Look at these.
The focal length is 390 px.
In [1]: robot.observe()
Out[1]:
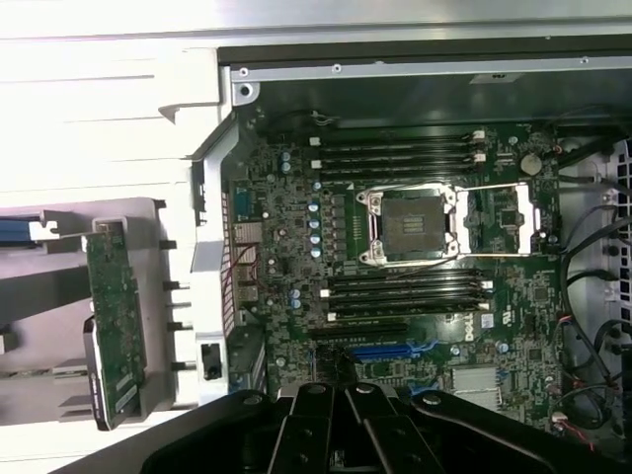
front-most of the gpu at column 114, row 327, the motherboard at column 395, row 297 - The gpu
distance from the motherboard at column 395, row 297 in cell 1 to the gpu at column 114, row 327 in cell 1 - 0.242 m
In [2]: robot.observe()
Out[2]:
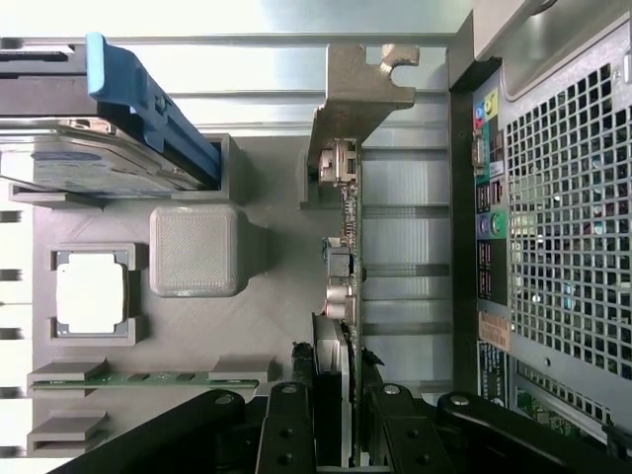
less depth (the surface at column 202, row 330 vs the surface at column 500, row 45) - The surface at column 500, row 45
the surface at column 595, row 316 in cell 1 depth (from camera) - 0.384 m
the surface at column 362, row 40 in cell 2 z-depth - 0.271 m
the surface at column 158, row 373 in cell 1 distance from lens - 0.369 m
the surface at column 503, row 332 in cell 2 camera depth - 0.215 m
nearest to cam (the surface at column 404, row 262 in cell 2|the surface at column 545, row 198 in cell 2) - The surface at column 545, row 198 in cell 2
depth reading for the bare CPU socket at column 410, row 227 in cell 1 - 0.360 m
